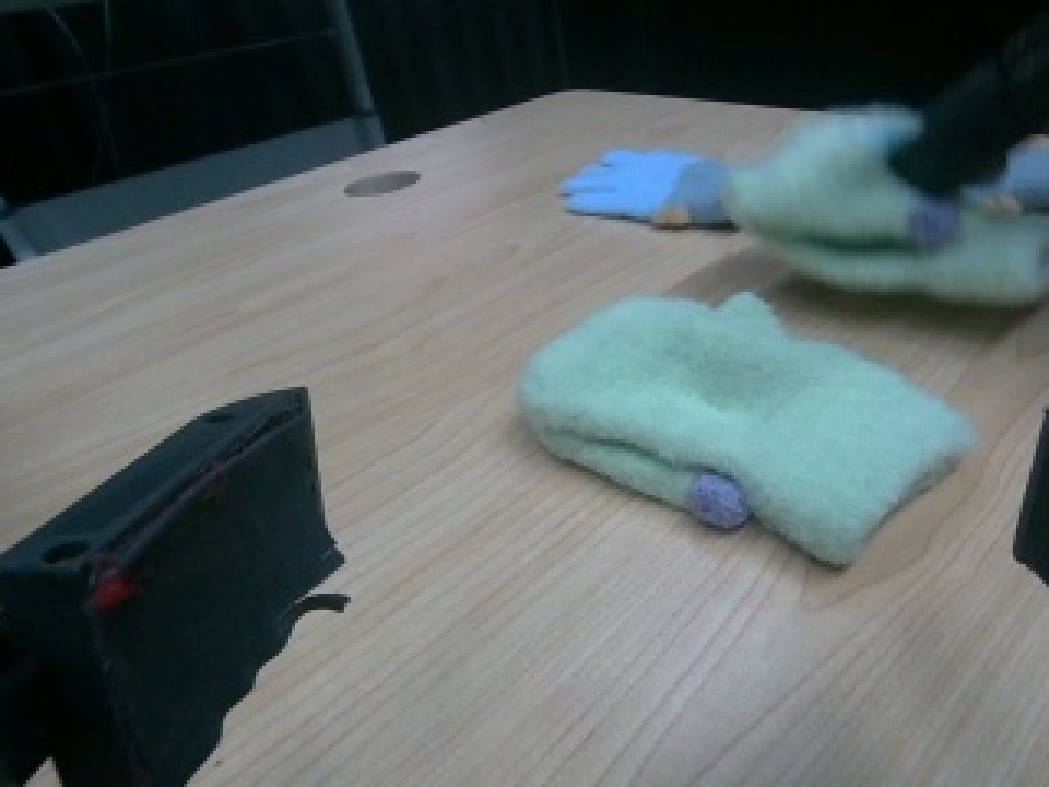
Suppose someone stood far beyond both objects, looking straight back toward the camera. Which would be nearer to them, the blue glove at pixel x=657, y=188 or the plain green mitten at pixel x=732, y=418?
the blue glove

If this photo were turned upside down, which would then appear higher in it: the plain green mitten or the blue glove?
the plain green mitten

Sharing only one half of the picture, left or right, which half would mostly show the plain green mitten?
right

Sharing only one half of the picture, right or left, which half would mostly show the plain green mitten?
right

